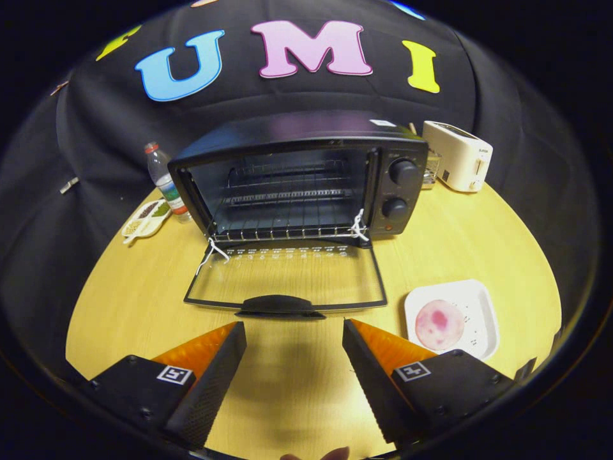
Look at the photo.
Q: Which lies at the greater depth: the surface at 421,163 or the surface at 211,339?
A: surface at 421,163
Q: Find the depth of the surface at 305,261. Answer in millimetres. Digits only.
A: 323
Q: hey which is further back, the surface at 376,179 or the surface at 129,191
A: surface at 129,191
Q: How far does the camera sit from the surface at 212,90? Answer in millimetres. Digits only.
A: 478
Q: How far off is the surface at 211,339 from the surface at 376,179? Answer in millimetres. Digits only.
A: 248
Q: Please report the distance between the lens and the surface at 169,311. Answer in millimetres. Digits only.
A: 254
